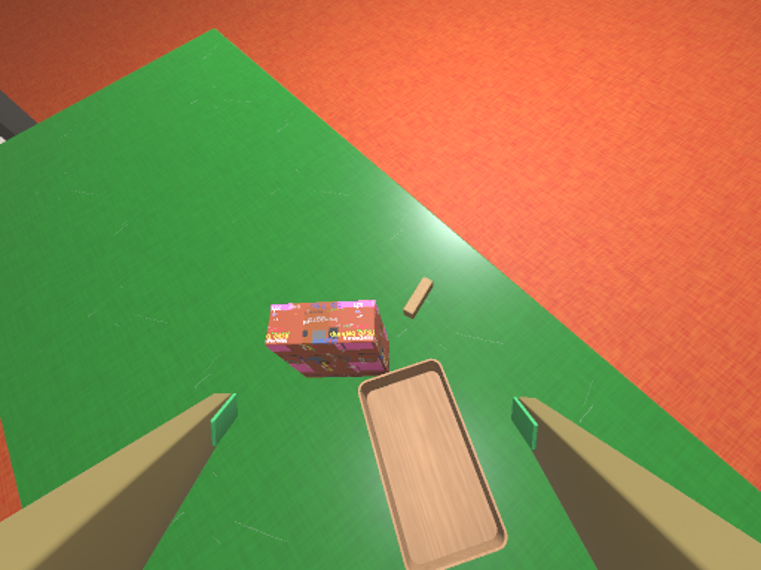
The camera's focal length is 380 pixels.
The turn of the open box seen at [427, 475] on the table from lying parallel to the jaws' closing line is 72°.
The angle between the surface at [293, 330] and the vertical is 90°.
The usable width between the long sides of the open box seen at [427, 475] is 0.085 meters.
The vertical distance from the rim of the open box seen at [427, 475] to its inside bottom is 0.043 meters.
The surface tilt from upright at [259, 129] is 90°.
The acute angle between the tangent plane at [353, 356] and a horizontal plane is 90°.
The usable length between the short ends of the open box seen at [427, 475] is 0.165 meters.
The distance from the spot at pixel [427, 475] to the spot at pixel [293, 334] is 0.198 meters.
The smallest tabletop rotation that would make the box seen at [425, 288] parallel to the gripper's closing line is 59°.
